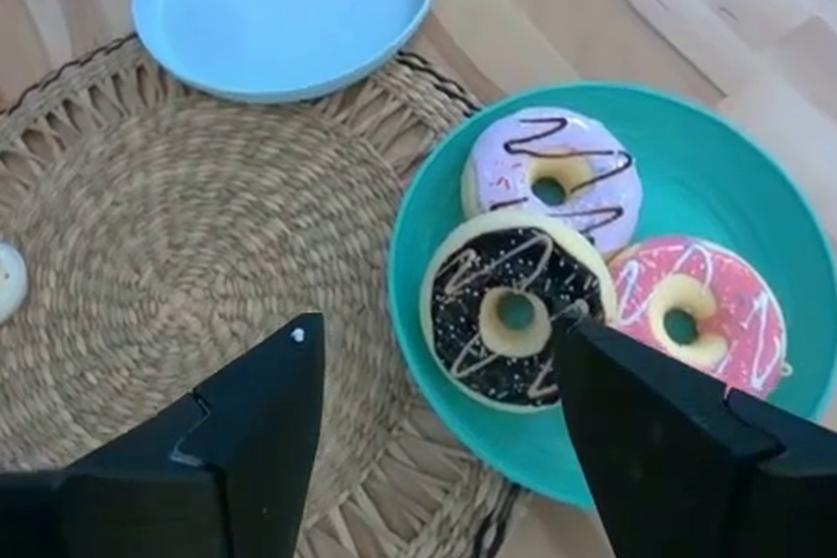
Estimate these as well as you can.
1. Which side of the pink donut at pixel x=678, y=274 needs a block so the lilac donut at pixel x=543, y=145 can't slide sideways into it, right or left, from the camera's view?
Left.
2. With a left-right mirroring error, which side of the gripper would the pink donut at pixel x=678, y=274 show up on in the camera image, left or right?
Left.
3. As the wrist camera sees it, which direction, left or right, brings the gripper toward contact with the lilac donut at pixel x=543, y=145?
Right.
